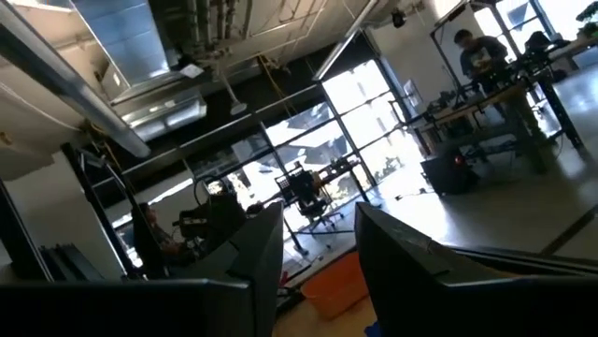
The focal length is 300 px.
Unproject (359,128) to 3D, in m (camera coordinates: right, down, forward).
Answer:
(0.937, -0.573, 4.651)

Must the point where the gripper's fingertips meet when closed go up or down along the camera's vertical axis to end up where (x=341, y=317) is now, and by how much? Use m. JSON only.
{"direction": "down", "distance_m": 0.269}

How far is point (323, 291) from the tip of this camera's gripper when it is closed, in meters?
0.619

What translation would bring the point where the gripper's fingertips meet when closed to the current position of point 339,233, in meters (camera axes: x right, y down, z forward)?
(0.525, 0.839, 3.792)

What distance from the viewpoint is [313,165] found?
176.89 inches

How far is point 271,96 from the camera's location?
4532mm

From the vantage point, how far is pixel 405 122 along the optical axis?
4.162 m

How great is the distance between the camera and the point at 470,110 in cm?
286.5

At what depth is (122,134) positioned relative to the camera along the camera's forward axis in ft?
9.771

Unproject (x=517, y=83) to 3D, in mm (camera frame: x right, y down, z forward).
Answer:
(1922, -721, 2641)

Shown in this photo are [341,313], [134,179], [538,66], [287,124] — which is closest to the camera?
[341,313]

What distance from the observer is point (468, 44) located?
3.115m

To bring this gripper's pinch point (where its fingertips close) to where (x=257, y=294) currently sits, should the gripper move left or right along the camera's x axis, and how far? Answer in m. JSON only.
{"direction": "left", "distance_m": 0.019}

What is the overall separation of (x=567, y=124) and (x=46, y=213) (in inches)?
210.46

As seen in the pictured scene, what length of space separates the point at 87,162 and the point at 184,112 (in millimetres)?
2243

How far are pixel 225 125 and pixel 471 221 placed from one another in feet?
10.512

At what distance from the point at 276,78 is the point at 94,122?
8.688 ft

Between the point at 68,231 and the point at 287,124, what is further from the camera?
the point at 287,124

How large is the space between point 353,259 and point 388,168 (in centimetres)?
408.3

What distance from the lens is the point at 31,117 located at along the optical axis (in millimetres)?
2814

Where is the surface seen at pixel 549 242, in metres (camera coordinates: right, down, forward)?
(1.487, 0.451, 1.778)

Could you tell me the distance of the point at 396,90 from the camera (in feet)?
14.745

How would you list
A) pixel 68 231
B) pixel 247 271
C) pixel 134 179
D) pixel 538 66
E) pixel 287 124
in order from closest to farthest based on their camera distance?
1. pixel 247 271
2. pixel 538 66
3. pixel 68 231
4. pixel 134 179
5. pixel 287 124

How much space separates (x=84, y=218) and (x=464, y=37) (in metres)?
4.575

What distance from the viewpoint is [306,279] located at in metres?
0.811

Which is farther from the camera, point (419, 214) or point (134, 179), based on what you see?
point (134, 179)
